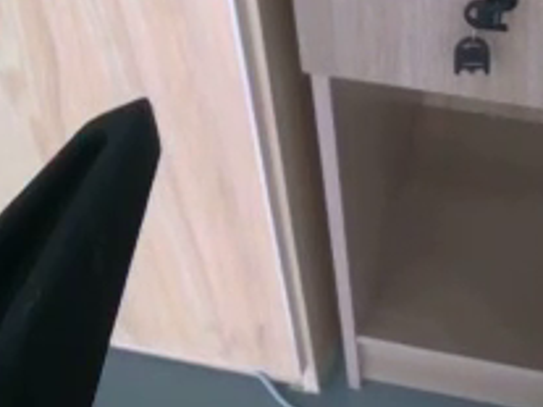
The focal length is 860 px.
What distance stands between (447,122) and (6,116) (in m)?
0.589

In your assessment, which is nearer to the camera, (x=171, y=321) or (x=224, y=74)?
(x=224, y=74)

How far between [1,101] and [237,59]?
8.71 inches

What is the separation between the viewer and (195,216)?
787 millimetres

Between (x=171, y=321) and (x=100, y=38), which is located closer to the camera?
(x=100, y=38)

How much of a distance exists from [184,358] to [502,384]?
1.197ft

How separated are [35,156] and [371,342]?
42.0cm

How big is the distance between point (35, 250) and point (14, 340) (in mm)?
16

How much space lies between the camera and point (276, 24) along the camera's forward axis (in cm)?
62.7

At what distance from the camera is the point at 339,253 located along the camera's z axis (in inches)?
32.59

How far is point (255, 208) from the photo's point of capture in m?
0.753

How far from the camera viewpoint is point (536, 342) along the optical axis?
0.938m

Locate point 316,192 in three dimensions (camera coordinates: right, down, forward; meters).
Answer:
(0.045, -0.008, 0.809)

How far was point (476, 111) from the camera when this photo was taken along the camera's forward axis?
1.130 metres

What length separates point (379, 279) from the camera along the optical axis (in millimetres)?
1002

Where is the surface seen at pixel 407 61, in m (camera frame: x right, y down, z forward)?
(0.096, -0.098, 0.589)

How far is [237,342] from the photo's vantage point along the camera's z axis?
95.5 centimetres

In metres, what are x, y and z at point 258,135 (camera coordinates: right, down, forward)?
(-0.008, -0.052, 0.679)

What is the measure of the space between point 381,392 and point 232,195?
41.8 cm

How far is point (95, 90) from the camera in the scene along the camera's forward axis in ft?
2.252
